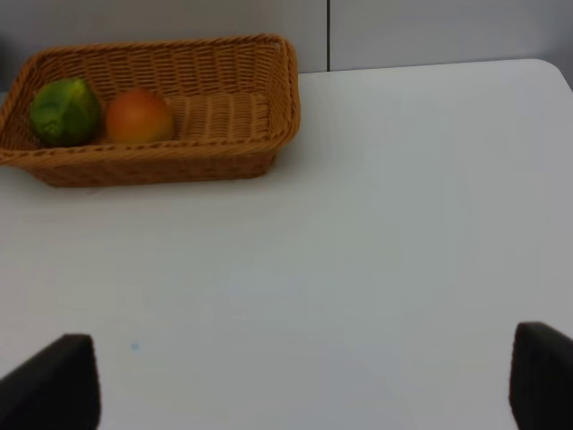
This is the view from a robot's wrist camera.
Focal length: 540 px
### How far does pixel (144, 245) lie from the point of view of this shot?
Approximately 49.5 centimetres

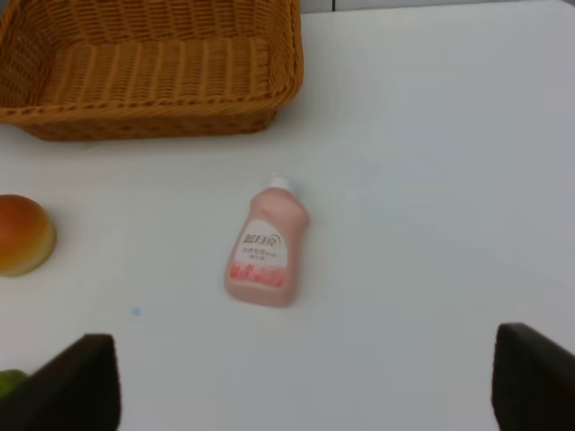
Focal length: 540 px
### How far does pixel (243, 247) lie from the point of view of this shot?
Approximately 41.2 centimetres

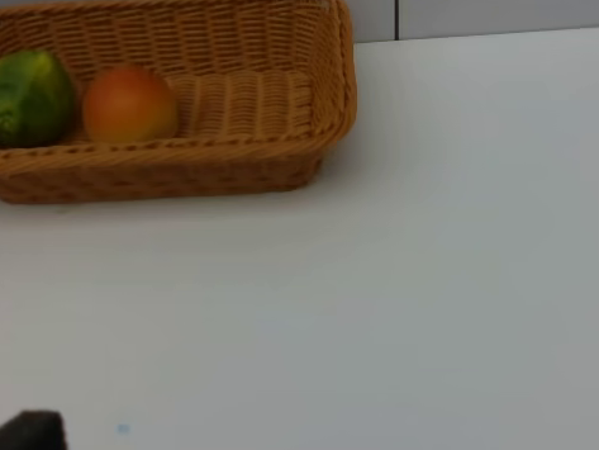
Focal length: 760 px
### How far does pixel (499, 370) lie from the point of view of this shot?
Approximately 42.5 centimetres

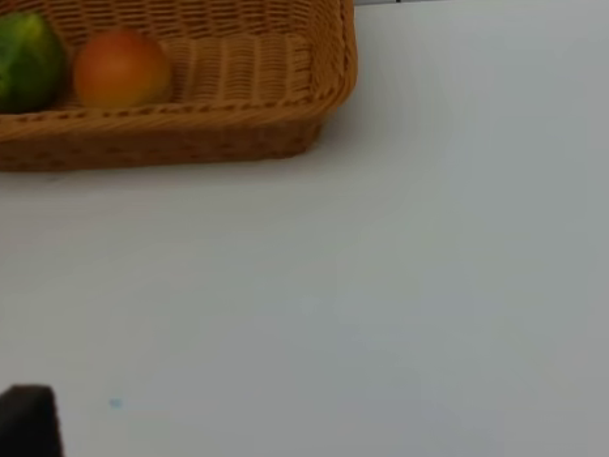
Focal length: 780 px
### How far does pixel (252, 362) lie from the point of view of this shot?
Approximately 43.8 centimetres

